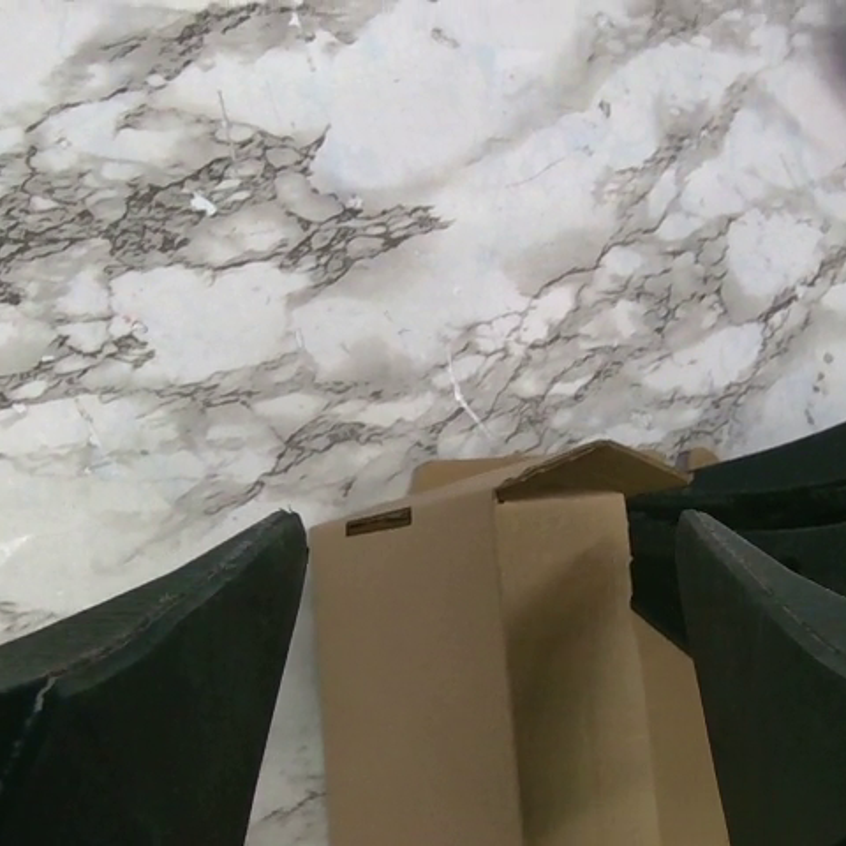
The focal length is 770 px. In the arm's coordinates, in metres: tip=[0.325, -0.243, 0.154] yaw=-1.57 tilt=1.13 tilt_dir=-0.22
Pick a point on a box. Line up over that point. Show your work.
Box: pixel (515, 718)
Where the gripper would land: (446, 536)
Offset right in the picture: about 0.009 m
Offset up in the picture: about -0.037 m
Picture right, in the arm's axes = (cos(yaw), sin(yaw)) = (cos(-1.57), sin(-1.57)) = (0.001, -1.000)
Picture up, in the arm's axes = (-sin(yaw), cos(yaw)) = (1.000, 0.001)
Move = offset right * picture right + offset up * picture up = 0.009 * (0.001, -1.000) + (-0.037) * (1.000, 0.001) = (-0.037, -0.009) m
Goal = tip + move = (0.325, -0.243) + (-0.037, -0.009) = (0.288, -0.252) m
Distance to move = sqrt((-0.037)^2 + (-0.009)^2) = 0.038 m
Lined up already (within 0.02 m)? 0.038 >= 0.02, so no
